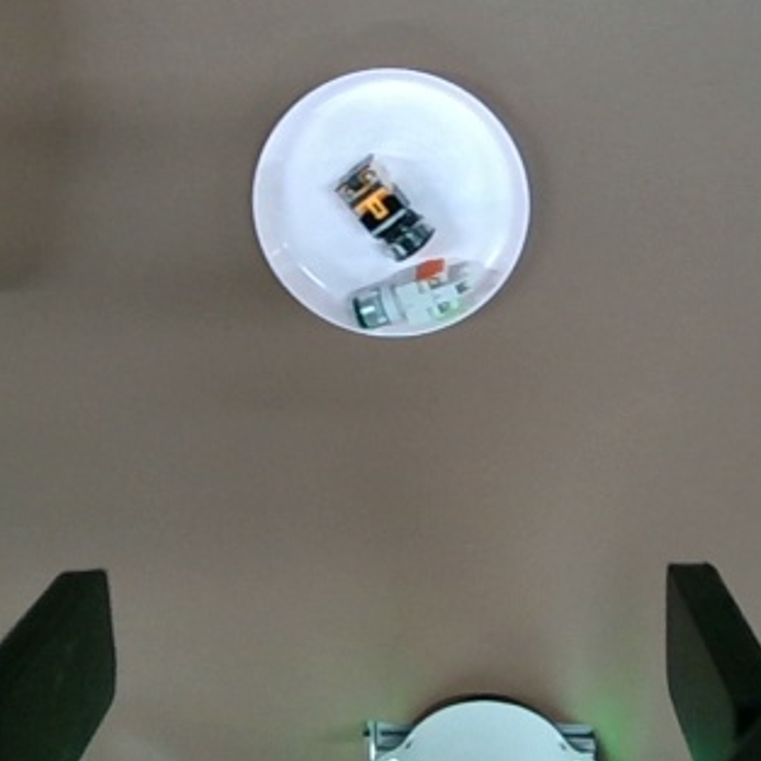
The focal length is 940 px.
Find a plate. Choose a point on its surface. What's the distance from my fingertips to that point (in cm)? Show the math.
Where the fingertips would meet: pixel (388, 584), depth ≈ 16.4 cm
Plate: pixel (436, 142), depth ≈ 62.8 cm
Ahead = object depth − fingertip depth = 62.8 − 16.4 = 46.4 cm
Right of the fingertips ≈ 0.1 cm
Down from the fingertips ≈ -12.6 cm
Straight-line distance = √(ahead² + right² + down²) = √(46.4² + 0.1² + (-12.6)²) = 48.1 cm
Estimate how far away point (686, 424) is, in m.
0.69
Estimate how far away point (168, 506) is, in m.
0.72
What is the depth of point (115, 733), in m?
0.78
